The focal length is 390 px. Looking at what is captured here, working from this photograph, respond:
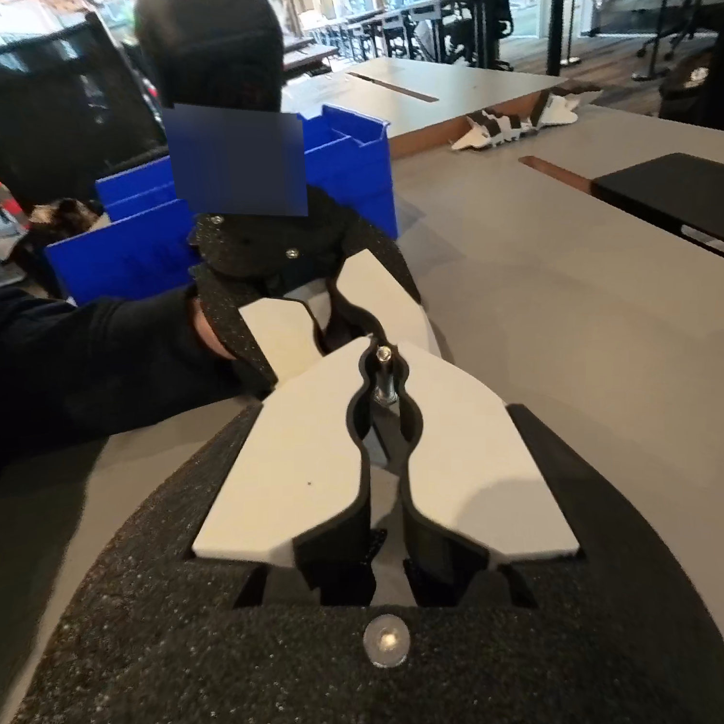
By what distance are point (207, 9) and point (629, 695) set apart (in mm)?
183

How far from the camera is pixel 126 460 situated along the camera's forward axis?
262 millimetres

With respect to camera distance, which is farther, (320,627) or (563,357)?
(563,357)

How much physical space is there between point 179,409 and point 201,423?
0.087 feet

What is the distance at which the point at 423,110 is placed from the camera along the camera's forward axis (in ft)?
2.160

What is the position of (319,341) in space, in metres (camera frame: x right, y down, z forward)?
(-0.018, -0.009, 0.178)

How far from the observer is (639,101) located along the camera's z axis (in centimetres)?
246.5

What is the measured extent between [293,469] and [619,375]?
0.201 m

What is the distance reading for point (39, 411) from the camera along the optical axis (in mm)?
275

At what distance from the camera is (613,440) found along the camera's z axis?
178mm

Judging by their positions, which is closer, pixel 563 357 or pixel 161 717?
pixel 161 717

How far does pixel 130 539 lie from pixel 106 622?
0.043ft

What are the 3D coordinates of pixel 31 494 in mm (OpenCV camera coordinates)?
(-211, 85, 262)

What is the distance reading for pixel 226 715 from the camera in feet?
0.139

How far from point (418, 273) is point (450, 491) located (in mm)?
288

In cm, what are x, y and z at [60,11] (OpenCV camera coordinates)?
(-353.9, -414.7, 499.9)

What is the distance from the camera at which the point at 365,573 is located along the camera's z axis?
0.166 m

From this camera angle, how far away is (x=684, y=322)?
0.218 meters

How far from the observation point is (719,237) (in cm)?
26.8

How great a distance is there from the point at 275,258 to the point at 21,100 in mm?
1464
